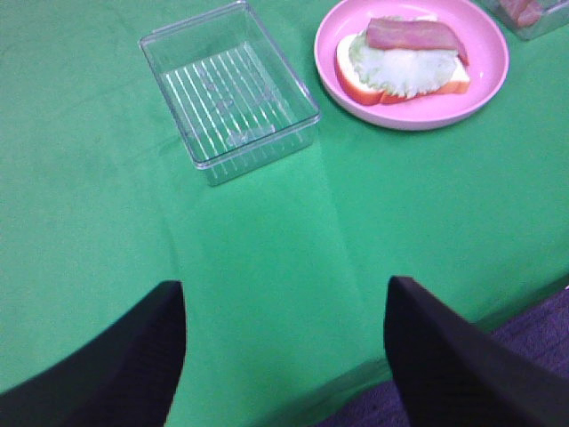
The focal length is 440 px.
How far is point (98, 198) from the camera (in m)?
0.45
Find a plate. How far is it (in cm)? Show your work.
Location: (431, 111)
Edges: (316, 64), (508, 64)
Apparent size = 508 - 316 = 192 px
Actual size ≈ 20.4 cm
Distance = focal length × actual size / apparent size = 440 × 20.4 / 192 = 46.8 cm
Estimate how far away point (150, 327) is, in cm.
9.2
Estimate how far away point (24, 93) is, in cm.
52.2
